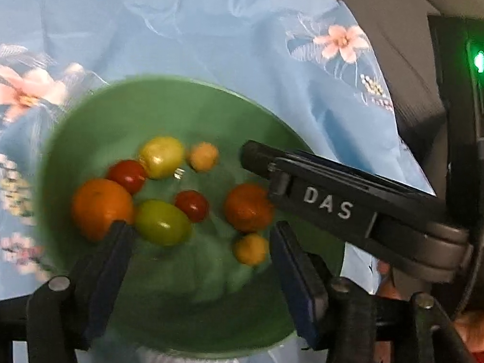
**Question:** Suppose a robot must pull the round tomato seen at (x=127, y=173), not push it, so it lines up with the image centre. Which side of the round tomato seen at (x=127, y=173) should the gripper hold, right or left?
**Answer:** right

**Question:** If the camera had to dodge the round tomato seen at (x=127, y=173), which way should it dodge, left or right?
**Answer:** right

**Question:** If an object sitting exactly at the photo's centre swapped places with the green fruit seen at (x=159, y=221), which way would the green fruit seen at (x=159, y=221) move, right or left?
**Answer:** right

